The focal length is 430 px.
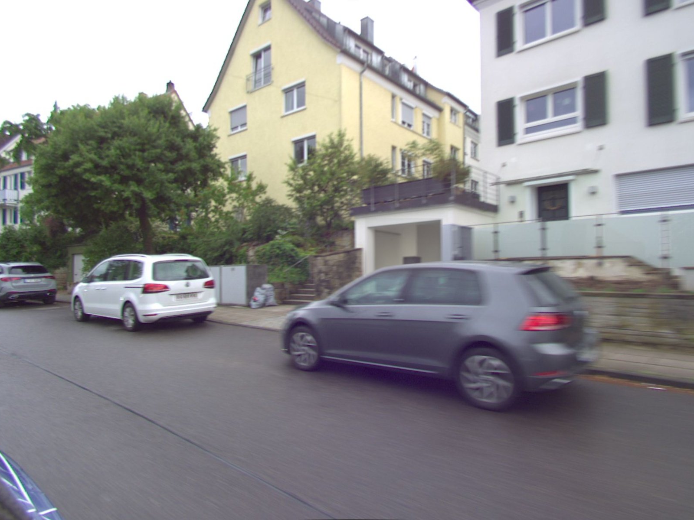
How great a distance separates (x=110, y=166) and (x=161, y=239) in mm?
6543

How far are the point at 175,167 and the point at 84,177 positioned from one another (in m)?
3.49

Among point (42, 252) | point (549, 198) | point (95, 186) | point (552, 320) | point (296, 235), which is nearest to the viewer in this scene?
point (552, 320)

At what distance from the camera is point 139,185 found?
1726 cm

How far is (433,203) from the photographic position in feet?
40.4

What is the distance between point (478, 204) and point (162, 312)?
904 cm

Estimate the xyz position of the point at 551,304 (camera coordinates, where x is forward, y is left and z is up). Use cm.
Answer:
(407, -195, -41)

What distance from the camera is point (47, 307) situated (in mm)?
15206

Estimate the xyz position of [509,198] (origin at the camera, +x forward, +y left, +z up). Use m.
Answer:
(13.67, -5.17, 1.91)

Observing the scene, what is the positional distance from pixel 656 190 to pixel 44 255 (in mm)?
33513

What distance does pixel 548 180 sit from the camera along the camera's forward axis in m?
13.0

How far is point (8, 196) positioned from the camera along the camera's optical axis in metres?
38.4

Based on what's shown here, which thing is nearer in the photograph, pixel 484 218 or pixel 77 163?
pixel 484 218

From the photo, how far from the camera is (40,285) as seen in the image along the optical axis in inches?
649

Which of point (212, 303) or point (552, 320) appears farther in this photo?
point (212, 303)

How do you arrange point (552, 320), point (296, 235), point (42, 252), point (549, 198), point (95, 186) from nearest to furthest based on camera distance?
point (552, 320) → point (549, 198) → point (296, 235) → point (95, 186) → point (42, 252)

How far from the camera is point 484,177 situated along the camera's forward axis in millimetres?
14258

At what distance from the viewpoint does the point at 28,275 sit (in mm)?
16188

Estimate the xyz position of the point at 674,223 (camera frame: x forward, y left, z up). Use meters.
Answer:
(8.63, -6.64, 0.72)

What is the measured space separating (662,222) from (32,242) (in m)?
32.3

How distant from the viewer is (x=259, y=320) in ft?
34.9

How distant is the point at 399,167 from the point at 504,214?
12.2 feet
